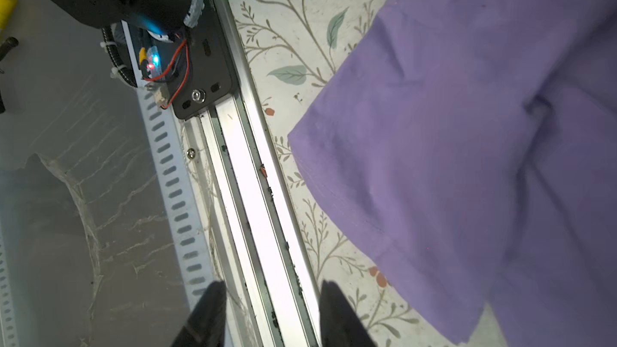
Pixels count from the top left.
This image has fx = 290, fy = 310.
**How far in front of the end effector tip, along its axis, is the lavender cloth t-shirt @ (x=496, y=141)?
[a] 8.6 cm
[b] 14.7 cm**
[a]

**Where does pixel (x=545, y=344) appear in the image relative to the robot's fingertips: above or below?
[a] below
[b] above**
[a]

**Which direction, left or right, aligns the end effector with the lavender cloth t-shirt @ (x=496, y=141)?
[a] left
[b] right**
[b]

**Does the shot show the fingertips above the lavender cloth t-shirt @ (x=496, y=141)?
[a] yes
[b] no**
[b]

